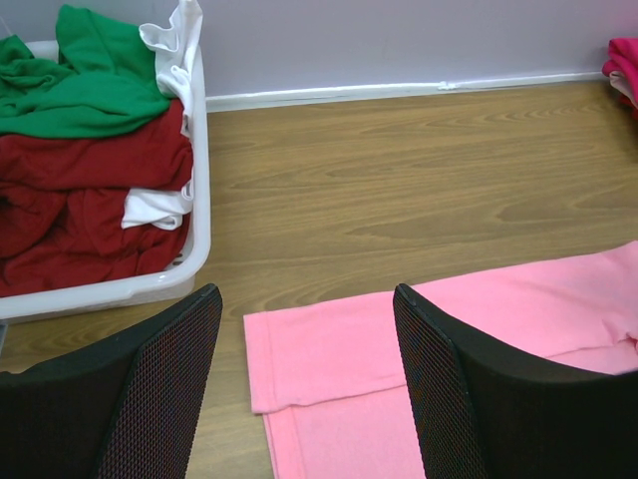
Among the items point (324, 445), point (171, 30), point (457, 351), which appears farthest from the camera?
point (171, 30)

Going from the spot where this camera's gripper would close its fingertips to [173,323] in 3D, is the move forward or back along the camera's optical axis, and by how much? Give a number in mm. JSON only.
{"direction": "back", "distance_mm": 45}

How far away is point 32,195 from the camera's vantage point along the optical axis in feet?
1.254

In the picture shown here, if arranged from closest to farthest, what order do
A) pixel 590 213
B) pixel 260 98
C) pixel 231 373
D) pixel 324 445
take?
pixel 324 445, pixel 231 373, pixel 590 213, pixel 260 98

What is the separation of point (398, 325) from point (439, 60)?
1.851ft

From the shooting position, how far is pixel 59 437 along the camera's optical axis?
6.0 cm

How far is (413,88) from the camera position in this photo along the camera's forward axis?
608 mm

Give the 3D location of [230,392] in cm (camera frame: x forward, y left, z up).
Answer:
(36.0, 8.4, -13.7)

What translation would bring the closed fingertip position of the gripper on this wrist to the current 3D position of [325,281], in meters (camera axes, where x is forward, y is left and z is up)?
(0.275, -0.011, -0.022)

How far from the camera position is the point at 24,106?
0.388 metres

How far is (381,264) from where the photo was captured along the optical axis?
438mm

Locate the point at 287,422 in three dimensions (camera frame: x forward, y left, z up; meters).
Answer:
(0.348, 0.031, -0.160)

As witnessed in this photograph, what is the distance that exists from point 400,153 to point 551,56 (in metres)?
0.324

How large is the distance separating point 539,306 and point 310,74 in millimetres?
438

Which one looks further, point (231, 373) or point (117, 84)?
point (117, 84)

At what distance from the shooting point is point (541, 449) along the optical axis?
0.055 m

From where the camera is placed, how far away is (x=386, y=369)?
1.231 ft

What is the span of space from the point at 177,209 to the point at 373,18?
36.3cm

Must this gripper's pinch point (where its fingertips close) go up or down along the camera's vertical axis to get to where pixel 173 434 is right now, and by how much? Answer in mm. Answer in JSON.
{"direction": "down", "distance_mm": 32}

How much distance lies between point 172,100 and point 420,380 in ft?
1.351

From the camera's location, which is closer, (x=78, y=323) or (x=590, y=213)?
(x=78, y=323)

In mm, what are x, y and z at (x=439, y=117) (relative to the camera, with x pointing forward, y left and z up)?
(573, -173, 187)

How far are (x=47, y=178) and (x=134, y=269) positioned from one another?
0.392 feet

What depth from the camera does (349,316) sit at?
403 mm

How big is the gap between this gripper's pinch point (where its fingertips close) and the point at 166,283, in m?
0.193

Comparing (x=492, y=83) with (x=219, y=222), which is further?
(x=492, y=83)

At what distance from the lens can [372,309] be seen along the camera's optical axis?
40.8cm
